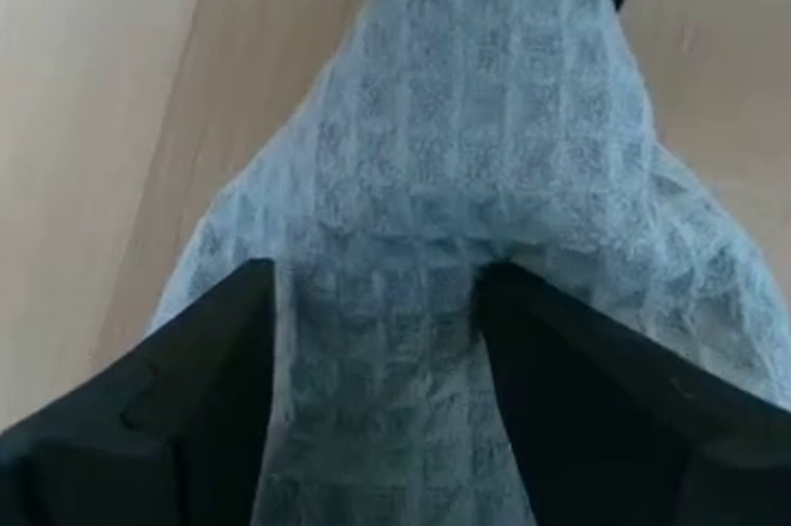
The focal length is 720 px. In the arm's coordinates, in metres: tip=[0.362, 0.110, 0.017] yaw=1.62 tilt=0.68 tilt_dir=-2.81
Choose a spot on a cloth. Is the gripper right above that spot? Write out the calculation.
Cloth: at (466, 153)
Going straight down, the gripper lands at: (391, 296)
Error right in the image ~ 0.013 m
Error up in the image ~ 0.018 m
Image right, in the arm's axes = (cos(yaw), sin(yaw)) = (cos(1.62), sin(1.62)) = (-0.049, 0.999)
Image up, in the arm's axes = (-sin(yaw), cos(yaw)) = (-0.999, -0.049)
Move = error right * image right + error up * image up = 0.013 * (-0.049, 0.999) + 0.018 * (-0.999, -0.049) = (-0.019, 0.012) m
New position = tip + move = (0.362, 0.110) + (-0.019, 0.012) = (0.343, 0.122) m
Length of the move = sqrt((-0.019)**2 + 0.012**2) = 0.022 m
Lined up (within 0.02 m)? 0.022 >= 0.02, so no
